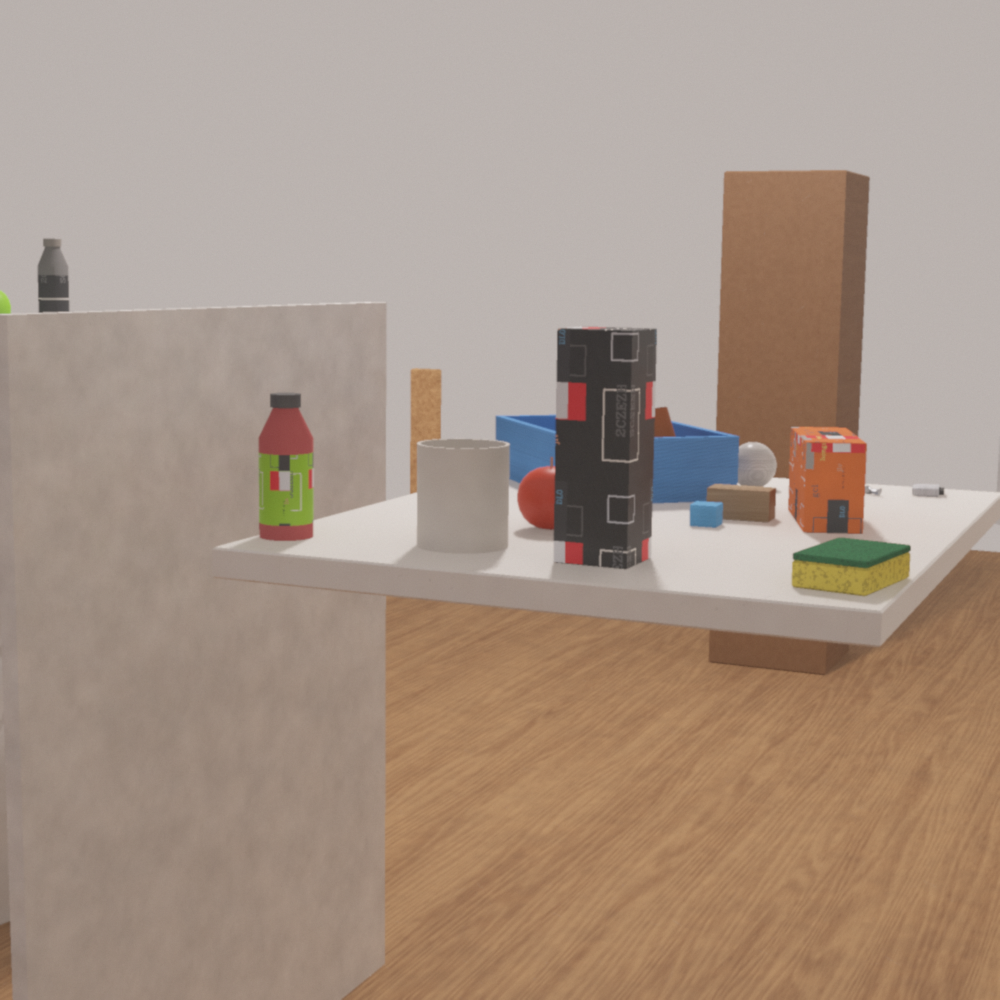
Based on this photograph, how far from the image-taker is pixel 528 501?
1.644 meters

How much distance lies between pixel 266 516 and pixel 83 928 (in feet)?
1.765

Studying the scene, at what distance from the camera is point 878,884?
2794 mm

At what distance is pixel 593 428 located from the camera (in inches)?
57.12

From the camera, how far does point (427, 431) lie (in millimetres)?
5325

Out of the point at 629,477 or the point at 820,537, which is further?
the point at 820,537

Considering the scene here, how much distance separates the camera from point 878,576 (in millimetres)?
1364

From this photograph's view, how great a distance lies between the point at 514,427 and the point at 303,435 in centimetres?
50.3

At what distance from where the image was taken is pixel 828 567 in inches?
53.57

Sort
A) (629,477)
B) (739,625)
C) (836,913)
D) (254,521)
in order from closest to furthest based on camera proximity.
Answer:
(739,625), (629,477), (254,521), (836,913)

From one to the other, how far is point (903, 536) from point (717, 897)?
1244mm

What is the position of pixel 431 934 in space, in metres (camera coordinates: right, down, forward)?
(-0.108, 0.683, 2.562)

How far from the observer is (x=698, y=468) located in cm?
187.3

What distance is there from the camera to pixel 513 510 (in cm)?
179.7

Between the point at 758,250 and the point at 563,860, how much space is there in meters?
1.878

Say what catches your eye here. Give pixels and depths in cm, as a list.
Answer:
- bottle (286,472): 157.1 cm

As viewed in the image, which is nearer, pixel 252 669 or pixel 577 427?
pixel 577 427

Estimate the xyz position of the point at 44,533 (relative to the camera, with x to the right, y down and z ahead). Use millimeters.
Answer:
(-466, 34, 1667)
